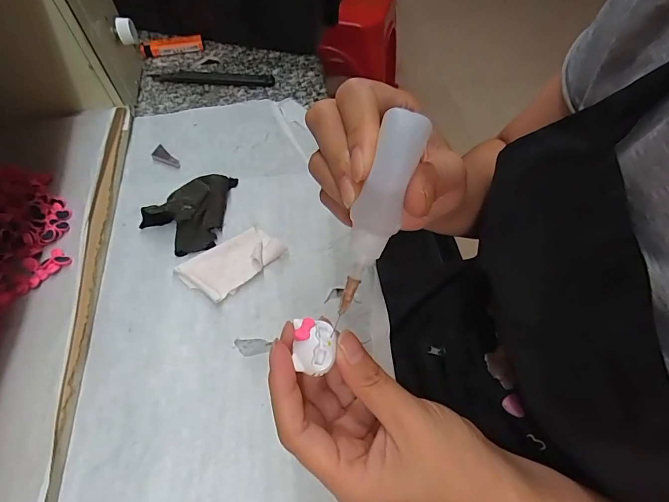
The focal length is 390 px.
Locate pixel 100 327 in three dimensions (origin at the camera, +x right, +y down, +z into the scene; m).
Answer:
(-0.182, 0.060, 0.305)

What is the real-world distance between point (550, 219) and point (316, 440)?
0.609ft

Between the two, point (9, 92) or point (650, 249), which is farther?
point (9, 92)

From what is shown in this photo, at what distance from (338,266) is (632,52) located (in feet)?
0.78

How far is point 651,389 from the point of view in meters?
0.18

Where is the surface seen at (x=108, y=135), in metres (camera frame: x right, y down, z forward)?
(-0.220, -0.113, 0.382)

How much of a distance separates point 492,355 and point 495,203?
0.14 meters

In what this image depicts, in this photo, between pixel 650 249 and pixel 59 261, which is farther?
pixel 59 261

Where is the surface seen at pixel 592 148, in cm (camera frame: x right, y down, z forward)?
(14.2, -5.7, 21.5)

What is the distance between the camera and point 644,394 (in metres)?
0.18

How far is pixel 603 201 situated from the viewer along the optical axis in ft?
0.70

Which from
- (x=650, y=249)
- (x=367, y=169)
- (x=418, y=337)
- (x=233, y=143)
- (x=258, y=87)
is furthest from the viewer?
(x=258, y=87)

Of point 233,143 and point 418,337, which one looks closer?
point 418,337

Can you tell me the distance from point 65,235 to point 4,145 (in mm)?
187

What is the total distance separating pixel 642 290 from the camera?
0.19 m

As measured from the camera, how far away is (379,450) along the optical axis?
0.18 metres

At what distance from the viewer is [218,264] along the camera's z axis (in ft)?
1.10

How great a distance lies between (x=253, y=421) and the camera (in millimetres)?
269

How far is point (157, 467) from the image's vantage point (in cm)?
25.4

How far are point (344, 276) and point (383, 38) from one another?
1.18 metres

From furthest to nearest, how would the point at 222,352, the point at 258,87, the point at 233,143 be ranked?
the point at 258,87 > the point at 233,143 > the point at 222,352

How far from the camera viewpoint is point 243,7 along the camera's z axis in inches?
19.22

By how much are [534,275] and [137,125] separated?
430 millimetres
